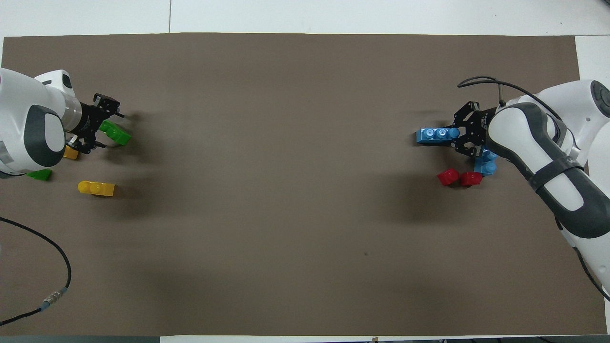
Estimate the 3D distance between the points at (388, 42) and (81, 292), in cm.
102.7
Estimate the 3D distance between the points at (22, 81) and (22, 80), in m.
0.003
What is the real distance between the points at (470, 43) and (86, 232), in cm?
113.6
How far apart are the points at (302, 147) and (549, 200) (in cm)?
55.1
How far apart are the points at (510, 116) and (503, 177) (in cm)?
37.5
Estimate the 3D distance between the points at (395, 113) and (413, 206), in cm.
25.4
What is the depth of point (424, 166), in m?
0.86
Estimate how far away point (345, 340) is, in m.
0.81
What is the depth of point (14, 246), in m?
0.84
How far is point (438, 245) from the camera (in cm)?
84.0
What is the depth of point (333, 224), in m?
0.84
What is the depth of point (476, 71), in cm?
88.6
